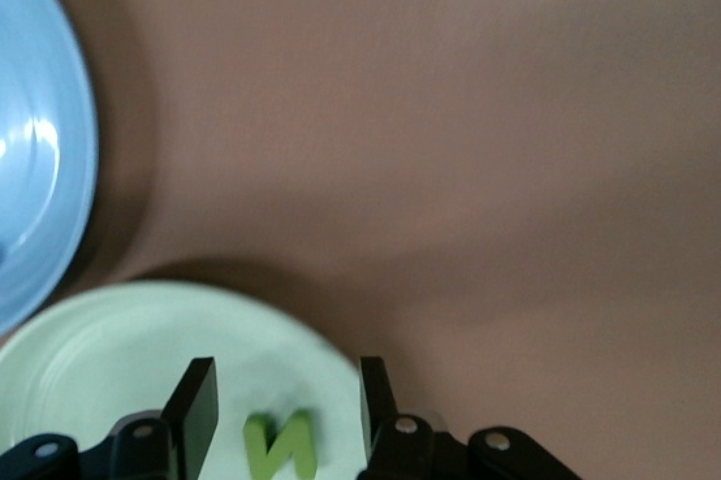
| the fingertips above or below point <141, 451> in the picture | above |
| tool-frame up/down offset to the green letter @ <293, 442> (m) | 0.054 down |
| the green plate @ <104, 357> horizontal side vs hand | left |
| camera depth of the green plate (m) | 0.228 |
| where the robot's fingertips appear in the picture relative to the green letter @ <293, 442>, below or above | above |
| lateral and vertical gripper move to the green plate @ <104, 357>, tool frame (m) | 0.087 left, then 0.020 down |
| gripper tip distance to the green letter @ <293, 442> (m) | 0.074 |
